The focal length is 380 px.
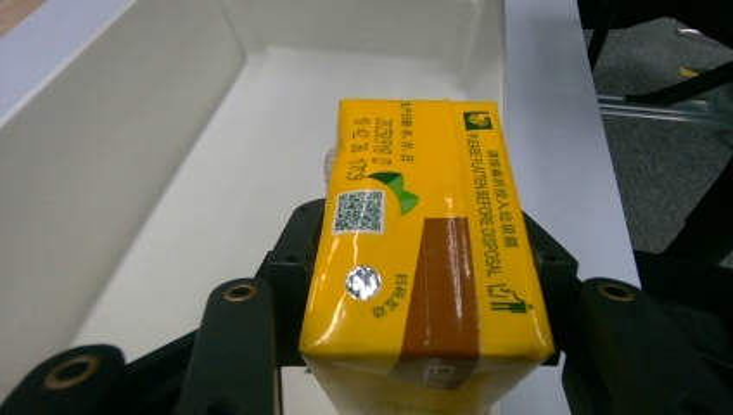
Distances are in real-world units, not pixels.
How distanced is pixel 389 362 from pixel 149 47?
22.5 centimetres

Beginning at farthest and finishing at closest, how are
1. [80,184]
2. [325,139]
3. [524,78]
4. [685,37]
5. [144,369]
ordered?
[685,37]
[524,78]
[325,139]
[80,184]
[144,369]

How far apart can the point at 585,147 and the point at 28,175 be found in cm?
28.7

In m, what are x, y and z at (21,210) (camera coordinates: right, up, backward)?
(-0.144, -0.001, -0.155)

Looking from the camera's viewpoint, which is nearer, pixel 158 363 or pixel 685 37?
pixel 158 363

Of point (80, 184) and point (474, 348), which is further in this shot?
point (80, 184)

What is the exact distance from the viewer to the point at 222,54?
0.884 ft

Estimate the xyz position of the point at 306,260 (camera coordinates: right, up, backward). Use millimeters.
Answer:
(-12, -11, -77)

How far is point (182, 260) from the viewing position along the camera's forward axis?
0.654 ft

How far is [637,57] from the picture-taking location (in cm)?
136.4

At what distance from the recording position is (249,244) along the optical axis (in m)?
0.203

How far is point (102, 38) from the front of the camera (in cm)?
18.4

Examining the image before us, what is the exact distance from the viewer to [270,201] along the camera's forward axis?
218 millimetres

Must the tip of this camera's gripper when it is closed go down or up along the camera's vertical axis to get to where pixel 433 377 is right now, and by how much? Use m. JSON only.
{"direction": "down", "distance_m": 0.025}

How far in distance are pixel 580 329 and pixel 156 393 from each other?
3.00 inches

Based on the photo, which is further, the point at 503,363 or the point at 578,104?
the point at 578,104

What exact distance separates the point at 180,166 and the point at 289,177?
0.235 feet

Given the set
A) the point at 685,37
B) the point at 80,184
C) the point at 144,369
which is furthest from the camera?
the point at 685,37

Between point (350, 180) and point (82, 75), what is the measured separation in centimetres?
16.9

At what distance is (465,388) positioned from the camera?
0.247ft

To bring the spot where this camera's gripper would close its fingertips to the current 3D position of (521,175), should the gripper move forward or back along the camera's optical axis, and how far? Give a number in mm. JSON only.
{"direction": "forward", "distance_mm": 106}

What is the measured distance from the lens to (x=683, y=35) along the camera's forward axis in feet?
4.679

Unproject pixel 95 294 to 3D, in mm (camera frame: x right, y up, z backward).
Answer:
(-137, -44, -188)

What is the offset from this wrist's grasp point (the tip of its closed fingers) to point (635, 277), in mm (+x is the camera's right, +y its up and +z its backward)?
(121, -27, -68)

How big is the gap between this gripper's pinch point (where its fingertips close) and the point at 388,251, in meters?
0.040

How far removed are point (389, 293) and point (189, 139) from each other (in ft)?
0.720

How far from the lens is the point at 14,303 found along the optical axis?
15.5 cm
